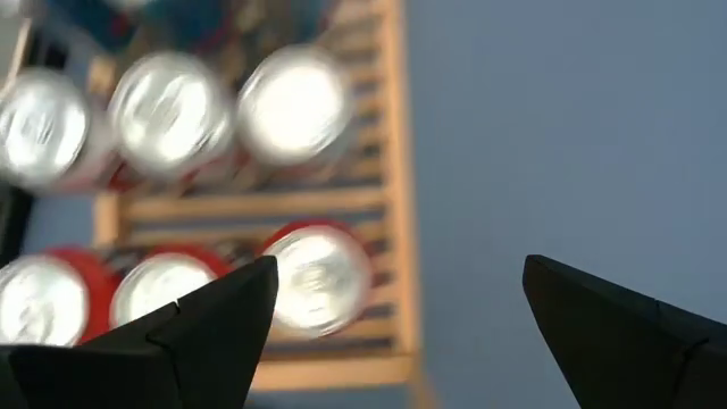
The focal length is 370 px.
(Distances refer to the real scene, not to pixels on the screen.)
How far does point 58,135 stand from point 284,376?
0.220m

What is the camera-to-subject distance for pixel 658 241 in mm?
318

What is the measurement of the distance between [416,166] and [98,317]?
244 millimetres

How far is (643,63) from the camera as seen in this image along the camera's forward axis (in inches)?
12.78

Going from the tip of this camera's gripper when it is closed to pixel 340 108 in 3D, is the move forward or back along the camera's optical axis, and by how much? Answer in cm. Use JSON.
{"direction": "forward", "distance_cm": 8.8}

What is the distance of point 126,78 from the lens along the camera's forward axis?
19.4cm

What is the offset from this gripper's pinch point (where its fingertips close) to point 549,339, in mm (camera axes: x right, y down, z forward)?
(37, 15, -15)

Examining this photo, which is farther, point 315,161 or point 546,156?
point 546,156

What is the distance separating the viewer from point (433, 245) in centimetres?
31.9

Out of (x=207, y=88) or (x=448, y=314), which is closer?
(x=207, y=88)

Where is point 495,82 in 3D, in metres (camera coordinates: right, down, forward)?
(0.114, -0.111, 0.325)

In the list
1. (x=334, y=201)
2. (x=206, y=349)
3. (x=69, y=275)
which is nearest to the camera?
(x=206, y=349)

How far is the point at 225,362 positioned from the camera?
3.00 inches

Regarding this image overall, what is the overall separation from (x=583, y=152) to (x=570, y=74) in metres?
0.071

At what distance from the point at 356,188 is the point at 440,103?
0.105 meters

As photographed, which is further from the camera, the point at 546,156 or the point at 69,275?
the point at 546,156

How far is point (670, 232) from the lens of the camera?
31.8 cm

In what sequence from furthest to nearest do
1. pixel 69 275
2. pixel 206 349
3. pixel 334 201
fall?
pixel 334 201, pixel 69 275, pixel 206 349

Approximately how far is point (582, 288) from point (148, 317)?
3.53 inches

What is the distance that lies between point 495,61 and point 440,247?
0.563 ft

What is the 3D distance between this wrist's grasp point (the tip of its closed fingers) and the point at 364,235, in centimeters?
20.5

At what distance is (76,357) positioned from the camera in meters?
0.042

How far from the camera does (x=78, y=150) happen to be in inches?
7.52

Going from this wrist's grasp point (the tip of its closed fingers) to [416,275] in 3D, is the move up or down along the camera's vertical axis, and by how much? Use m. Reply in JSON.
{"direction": "down", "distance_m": 0.038}

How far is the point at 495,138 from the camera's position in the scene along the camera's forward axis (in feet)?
1.058

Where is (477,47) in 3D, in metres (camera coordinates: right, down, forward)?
(0.099, -0.143, 0.326)

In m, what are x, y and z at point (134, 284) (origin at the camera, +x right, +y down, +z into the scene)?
(-0.122, 0.040, 0.191)
